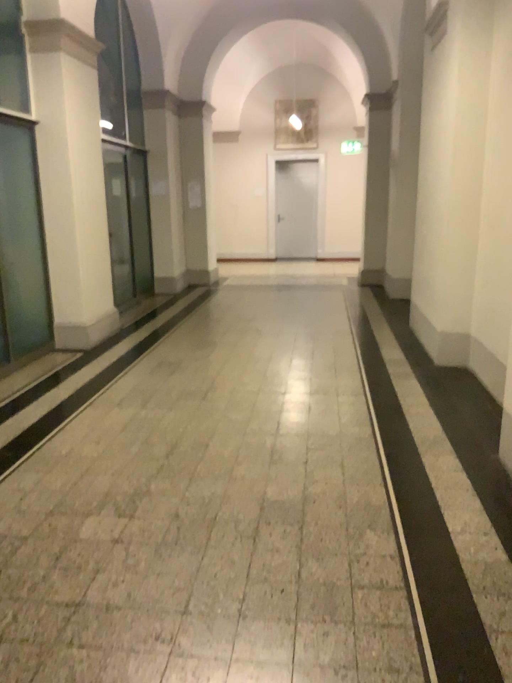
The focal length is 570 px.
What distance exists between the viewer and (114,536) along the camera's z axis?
2520mm

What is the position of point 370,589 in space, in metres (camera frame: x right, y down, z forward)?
(0.43, 0.96, 2.14)

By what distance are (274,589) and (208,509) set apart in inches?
26.1

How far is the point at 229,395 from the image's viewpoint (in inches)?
169

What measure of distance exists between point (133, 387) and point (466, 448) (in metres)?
2.51

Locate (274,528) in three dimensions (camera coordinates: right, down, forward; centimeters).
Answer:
(9, 87, 257)

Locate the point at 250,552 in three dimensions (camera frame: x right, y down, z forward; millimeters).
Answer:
(-18, 912, 2393)

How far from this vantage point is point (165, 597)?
2.12 metres

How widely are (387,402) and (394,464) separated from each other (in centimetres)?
96

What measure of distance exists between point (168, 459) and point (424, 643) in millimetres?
1764

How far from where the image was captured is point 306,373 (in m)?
4.75

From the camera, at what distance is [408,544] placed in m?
2.41

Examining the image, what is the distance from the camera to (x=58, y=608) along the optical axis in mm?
2080

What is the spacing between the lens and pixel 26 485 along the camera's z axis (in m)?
2.98

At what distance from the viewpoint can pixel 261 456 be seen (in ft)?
10.8

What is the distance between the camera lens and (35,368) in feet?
16.1

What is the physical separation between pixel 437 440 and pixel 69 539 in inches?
84.2

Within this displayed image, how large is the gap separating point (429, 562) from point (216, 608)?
0.87 m
